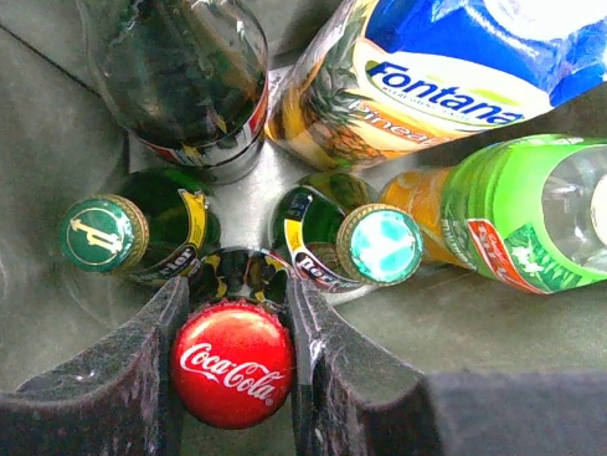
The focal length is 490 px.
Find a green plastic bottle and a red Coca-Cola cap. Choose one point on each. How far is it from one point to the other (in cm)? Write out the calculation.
Green plastic bottle: at (521, 211), depth ≈ 17.0 cm
Red Coca-Cola cap: at (232, 363), depth ≈ 10.2 cm
Offset in the image plane ≈ 10.3 cm
Depth offset = 17.0 - 10.2 = 6.8 cm
Straight-line distance = sqrt(offset in the image plane^2 + depth offset^2) = sqrt(10.3^2 + 6.8^2) = 12.3 cm
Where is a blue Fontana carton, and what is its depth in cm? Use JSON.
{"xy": [459, 37], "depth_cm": 13.1}
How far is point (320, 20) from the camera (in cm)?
27.2
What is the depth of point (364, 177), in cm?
33.4
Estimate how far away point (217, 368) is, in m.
0.102
